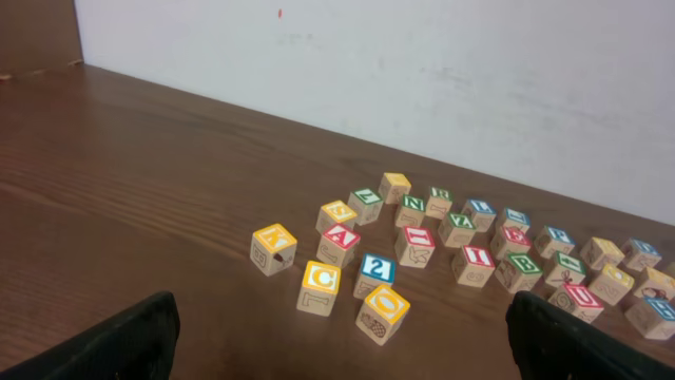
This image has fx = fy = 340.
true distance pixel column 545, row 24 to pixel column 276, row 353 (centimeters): 55.7
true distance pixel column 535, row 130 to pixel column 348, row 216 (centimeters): 40.3
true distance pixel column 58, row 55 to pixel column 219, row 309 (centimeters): 58.9
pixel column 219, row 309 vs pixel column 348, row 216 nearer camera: pixel column 219, row 309
